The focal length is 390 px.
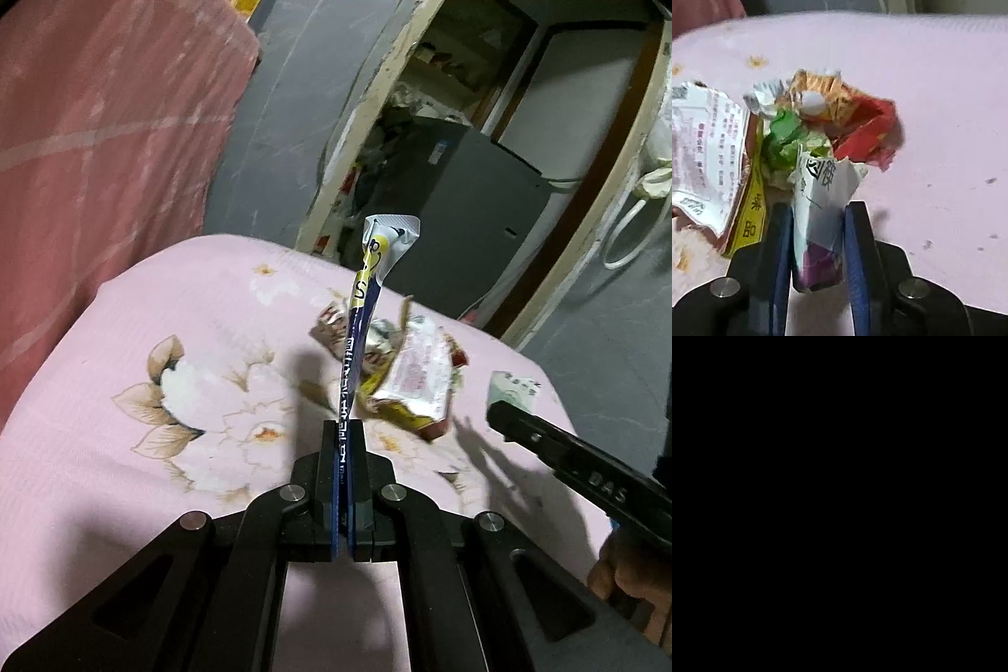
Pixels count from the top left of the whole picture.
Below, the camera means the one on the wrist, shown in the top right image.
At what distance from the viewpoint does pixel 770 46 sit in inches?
10.12

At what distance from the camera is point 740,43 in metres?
0.266

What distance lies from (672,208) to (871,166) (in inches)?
3.57

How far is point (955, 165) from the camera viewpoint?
0.160 meters

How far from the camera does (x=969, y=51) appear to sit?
204mm

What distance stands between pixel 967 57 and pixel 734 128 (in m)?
0.134

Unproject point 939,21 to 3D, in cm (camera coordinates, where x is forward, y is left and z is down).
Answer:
(23.7, -6.7, -9.5)

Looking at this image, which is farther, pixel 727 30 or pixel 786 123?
pixel 727 30

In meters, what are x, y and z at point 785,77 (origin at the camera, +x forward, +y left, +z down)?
(0.231, 0.033, -0.055)

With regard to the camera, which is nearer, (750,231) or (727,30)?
(750,231)

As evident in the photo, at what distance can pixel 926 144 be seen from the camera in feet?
0.566

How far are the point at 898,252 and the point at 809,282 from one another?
0.027 metres

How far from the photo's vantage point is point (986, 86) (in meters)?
0.182

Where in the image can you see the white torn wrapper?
[820,217]

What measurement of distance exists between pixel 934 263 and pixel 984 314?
2.19 inches

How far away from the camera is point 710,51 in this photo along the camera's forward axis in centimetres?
26.5

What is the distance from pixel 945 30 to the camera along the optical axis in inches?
8.88
